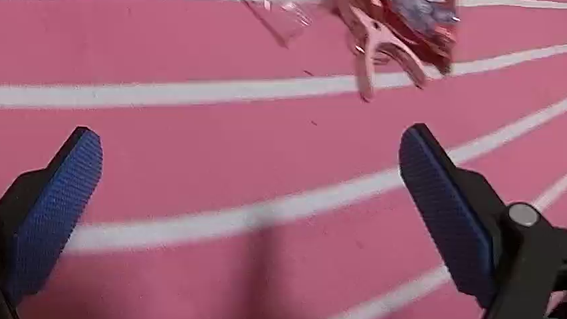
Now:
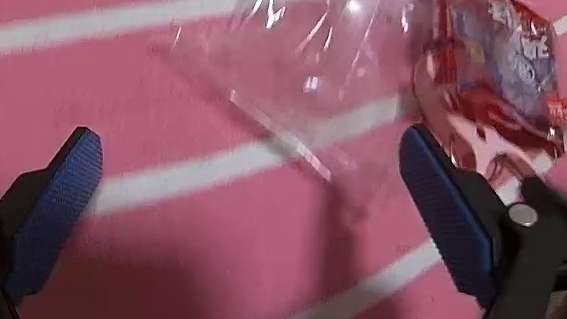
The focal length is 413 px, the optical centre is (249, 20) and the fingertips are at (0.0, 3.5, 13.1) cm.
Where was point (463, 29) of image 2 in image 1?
out of view
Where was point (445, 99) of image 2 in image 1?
out of view
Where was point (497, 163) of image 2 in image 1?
[386, 50]
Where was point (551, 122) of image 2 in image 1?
[439, 40]
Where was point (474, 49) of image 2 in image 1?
out of view
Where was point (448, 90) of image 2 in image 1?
out of view
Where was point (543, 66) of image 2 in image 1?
[438, 7]
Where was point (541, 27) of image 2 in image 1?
out of view
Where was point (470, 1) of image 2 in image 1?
out of view
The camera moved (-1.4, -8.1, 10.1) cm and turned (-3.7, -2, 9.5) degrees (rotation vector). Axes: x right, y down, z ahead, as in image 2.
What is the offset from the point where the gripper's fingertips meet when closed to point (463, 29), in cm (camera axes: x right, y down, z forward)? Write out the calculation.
Match in image 1: out of view, so can't triangulate
Depth ~ 18.4 cm
Right of the camera ~ 10.5 cm
Down from the camera ~ 0.5 cm
From the fingertips = (right, down, depth) - fingertips = (10.5, 0.5, 18.4) - (0.0, 3.5, 13.1) = (10.5, -3.0, 5.3) cm
Is that point where the fingertips would close? no
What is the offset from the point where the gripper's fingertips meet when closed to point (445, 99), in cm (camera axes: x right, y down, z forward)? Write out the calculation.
Match in image 1: out of view, so can't triangulate
Depth ~ 17.1 cm
Right of the camera ~ 9.0 cm
Down from the camera ~ 3.6 cm
From the fingertips = (right, down, depth) - fingertips = (9.0, 3.6, 17.1) - (0.0, 3.5, 13.1) = (9.0, 0.1, 4.0) cm
Is that point where the fingertips would close? no
